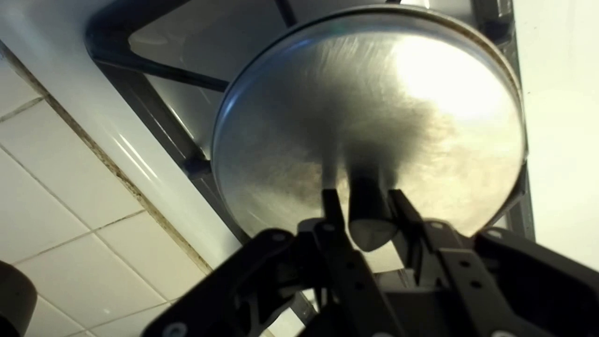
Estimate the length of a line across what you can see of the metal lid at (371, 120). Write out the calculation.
Real size ≈ 13.1 cm
Endpoints: (217, 120), (521, 120)
Size in pixels = 521 − 217 = 304 px
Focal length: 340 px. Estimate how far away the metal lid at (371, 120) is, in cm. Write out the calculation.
Distance = focal length × real size ÷ size in pixels = 340 × 13.1 ÷ 304 = 14.7 cm
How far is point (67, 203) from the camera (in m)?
0.291
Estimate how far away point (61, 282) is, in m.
0.344
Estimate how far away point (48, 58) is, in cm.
22.8
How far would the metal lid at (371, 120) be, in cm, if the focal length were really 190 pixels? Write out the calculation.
Distance = focal length × real size ÷ size in pixels = 190 × 13.1 ÷ 304 = 8.2 cm
